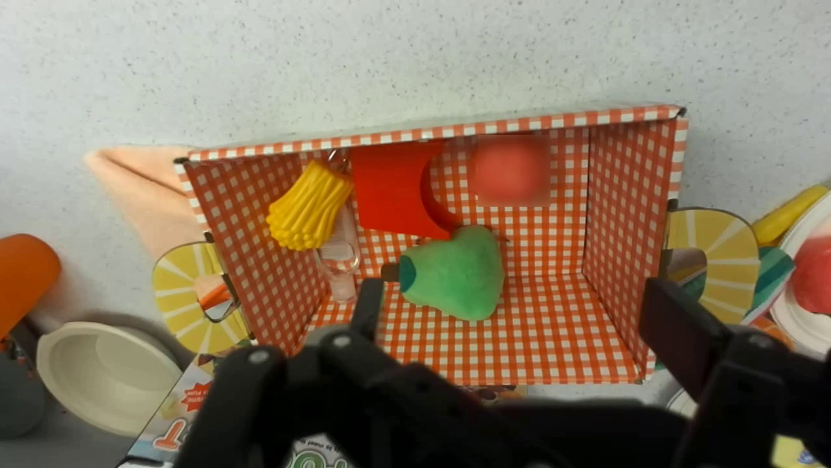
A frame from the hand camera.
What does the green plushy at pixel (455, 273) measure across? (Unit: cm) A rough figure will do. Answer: 6
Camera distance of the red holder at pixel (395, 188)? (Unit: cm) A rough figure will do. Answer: 32
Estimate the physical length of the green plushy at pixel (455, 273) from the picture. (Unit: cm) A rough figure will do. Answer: 8
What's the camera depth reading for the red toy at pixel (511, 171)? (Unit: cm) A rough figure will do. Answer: 29
